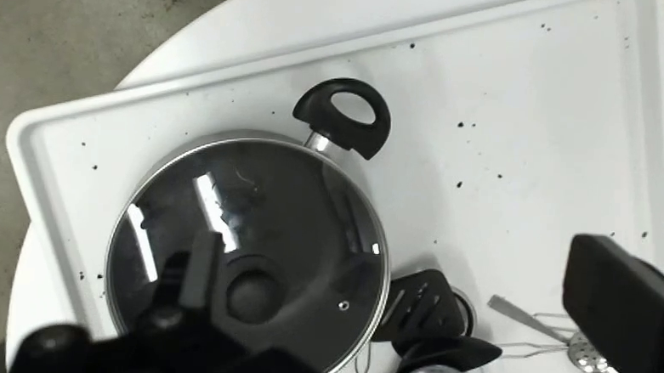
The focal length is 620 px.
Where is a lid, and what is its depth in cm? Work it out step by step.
Position in the image: (253, 188)
Opposite edges: (122, 216), (387, 276)
Apparent span = sqrt((387 - 122)^2 + (276 - 216)^2) = 272 px
True span ≈ 25.2 cm
Distance from the camera = focal length * true span / apparent span = 620 * 25.2 / 272 = 57.4 cm
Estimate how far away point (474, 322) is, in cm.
69.7
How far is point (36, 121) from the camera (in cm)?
60.6
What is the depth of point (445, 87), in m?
0.635
